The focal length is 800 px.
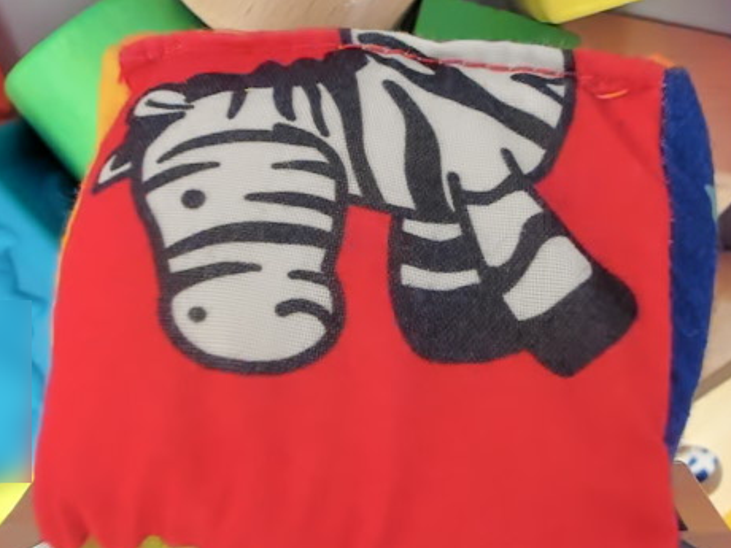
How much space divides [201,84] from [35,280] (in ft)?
0.189

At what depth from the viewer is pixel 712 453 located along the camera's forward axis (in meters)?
0.156

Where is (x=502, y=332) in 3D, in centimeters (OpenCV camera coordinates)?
(1.8, 0.8, 10.5)

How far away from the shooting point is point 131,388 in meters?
0.103

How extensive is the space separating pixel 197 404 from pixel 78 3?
123 mm

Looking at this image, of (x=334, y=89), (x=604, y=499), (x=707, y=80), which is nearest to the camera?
(x=604, y=499)

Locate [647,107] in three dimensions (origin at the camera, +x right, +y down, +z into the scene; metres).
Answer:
(0.042, -0.025, 0.117)

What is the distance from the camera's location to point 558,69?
12.0 cm

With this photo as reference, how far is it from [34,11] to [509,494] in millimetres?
155

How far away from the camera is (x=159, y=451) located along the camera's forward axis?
0.327ft

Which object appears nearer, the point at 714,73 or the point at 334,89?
the point at 334,89

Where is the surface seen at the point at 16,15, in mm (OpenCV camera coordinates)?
(-79, -59, 187)

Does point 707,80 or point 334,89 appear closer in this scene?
point 334,89

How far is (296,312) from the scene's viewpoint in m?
0.106

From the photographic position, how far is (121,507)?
0.323ft

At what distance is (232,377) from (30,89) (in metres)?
0.082

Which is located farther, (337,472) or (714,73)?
(714,73)

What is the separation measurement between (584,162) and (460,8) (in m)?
0.055

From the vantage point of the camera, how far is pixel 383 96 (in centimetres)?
11.7

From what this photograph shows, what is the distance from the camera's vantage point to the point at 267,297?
10.7cm

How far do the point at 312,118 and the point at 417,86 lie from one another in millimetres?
16

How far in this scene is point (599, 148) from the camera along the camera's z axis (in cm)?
11.4

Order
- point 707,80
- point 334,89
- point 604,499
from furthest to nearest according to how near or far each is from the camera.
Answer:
point 707,80 → point 334,89 → point 604,499
